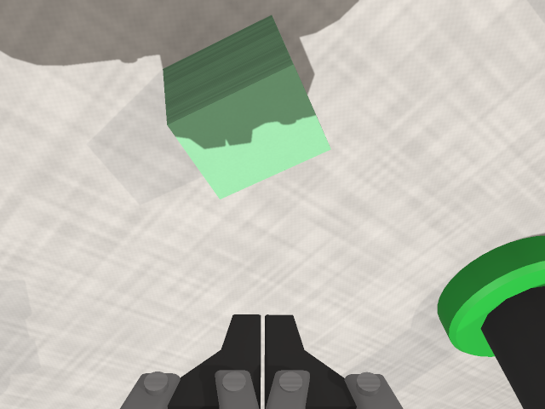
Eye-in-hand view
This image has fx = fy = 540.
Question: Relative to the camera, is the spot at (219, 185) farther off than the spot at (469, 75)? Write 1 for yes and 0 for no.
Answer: 0

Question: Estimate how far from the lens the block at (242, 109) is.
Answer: 6.5in

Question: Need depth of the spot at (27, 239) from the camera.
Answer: 9.1in

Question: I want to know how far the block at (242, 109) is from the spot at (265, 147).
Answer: 0.7in

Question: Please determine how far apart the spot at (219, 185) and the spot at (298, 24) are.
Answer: 2.4in

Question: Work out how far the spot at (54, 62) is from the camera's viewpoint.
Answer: 7.1in

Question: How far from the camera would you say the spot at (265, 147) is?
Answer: 7.0in

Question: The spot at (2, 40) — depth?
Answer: 6.8in

